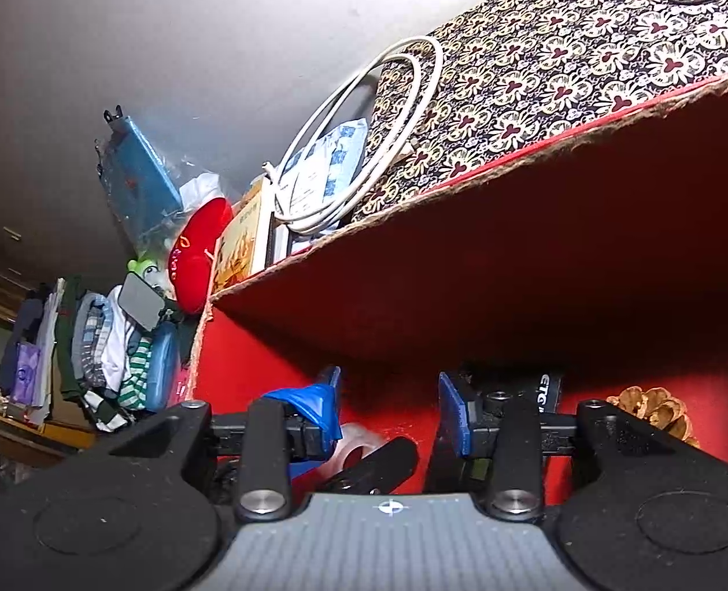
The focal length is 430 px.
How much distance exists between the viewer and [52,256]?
49.88 inches

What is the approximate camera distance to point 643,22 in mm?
219

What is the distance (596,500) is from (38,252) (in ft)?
5.759

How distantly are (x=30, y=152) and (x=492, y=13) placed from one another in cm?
97.9

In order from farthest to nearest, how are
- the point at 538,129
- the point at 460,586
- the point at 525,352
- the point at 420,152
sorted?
the point at 420,152 > the point at 538,129 > the point at 525,352 > the point at 460,586

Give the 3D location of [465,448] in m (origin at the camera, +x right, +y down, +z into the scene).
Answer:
(0.023, 0.036, 0.093)

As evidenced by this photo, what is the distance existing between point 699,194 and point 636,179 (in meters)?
0.024

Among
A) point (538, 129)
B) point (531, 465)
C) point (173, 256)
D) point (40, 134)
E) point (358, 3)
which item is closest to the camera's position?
point (531, 465)

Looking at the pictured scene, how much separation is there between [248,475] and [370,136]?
410 millimetres

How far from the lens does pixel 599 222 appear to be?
120 millimetres

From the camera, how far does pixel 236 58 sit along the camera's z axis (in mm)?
507

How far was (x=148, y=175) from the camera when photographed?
2.074 feet

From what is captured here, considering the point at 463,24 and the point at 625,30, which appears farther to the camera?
the point at 463,24

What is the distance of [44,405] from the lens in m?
0.772

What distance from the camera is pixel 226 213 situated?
611 mm

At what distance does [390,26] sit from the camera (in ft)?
1.441

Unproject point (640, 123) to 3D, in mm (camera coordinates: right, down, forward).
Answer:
(68, -42, 84)

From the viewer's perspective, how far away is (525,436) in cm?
7.6

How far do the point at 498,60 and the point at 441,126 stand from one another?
0.081 metres

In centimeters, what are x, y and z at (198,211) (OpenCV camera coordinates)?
(-25.9, -12.7, 63.0)

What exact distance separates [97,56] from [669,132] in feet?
2.380

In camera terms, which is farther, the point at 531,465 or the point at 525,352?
the point at 525,352

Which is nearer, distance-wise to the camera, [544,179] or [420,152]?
[544,179]
